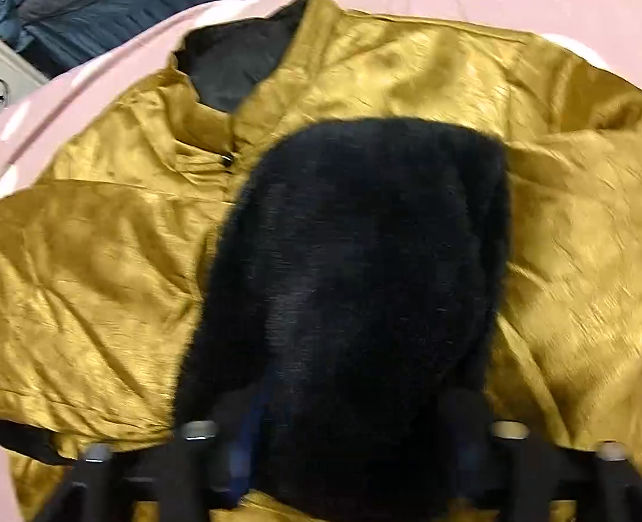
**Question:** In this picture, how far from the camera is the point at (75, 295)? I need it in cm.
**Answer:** Looks like 21.2 centimetres.

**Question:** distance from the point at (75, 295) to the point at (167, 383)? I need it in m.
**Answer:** Estimated: 0.101 metres.

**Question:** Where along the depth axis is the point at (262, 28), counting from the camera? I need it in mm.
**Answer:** It's 234 millimetres away.

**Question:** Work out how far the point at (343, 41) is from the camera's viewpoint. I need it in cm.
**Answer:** That's 21.9 centimetres.

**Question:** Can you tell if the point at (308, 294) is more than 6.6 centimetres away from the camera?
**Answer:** yes

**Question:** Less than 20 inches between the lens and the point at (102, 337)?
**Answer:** yes

